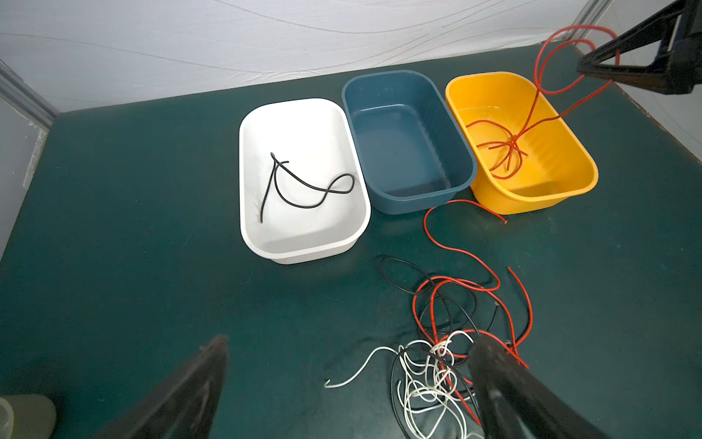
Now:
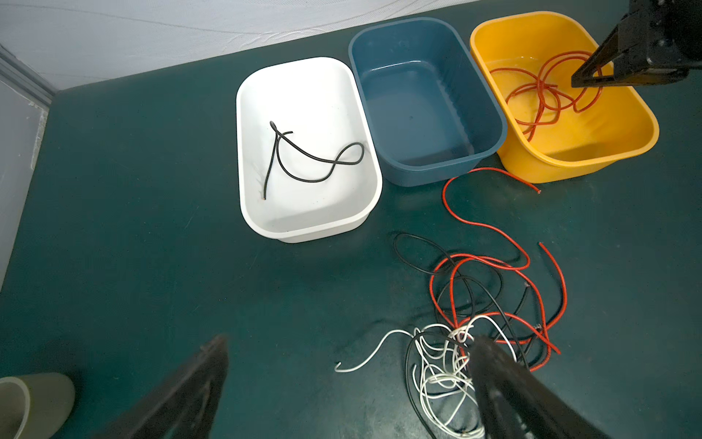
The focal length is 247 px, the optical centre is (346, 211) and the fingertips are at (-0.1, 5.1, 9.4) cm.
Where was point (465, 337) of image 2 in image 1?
[444, 352]
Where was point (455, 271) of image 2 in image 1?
[435, 292]
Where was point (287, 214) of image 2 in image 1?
[283, 237]
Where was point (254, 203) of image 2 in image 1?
[252, 225]
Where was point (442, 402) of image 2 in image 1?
[425, 416]
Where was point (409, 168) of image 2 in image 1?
[394, 198]
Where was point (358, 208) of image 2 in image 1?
[348, 232]
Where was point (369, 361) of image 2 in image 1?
[356, 377]
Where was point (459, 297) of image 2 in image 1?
[439, 316]
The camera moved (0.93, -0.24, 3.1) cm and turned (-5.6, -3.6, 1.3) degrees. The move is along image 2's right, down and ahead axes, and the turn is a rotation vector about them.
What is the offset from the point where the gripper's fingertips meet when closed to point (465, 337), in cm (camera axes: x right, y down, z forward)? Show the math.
In image 1: (444, 352)
Lens distortion: small, but non-square pixels can throw off triangulation
Estimated depth ~ 26.1 cm
Right of the camera ~ 12.6 cm
Down from the camera ~ 12.5 cm
From the fingertips = (right, down, depth) - fingertips = (12.6, 12.5, 26.1) - (-0.1, 5.1, 9.4) = (12.7, 7.4, 16.7) cm
Between the fingers? no
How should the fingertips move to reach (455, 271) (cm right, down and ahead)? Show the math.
In image 1: (435, 292)
Lens distortion: small
Without the rotation = (435, 292) rotated by (5.6, 3.6, -1.3) degrees = (452, 265)
Shift in y = 265 - 271 = -6 px, too small to triangulate
Estimated depth ~ 28.3 cm
Right of the camera ~ 12.5 cm
Down from the camera ~ 6.6 cm
From the fingertips = (right, down, depth) - fingertips = (12.5, 6.6, 28.3) - (-0.1, 5.1, 9.4) = (12.6, 1.5, 18.9) cm
Between the fingers? no
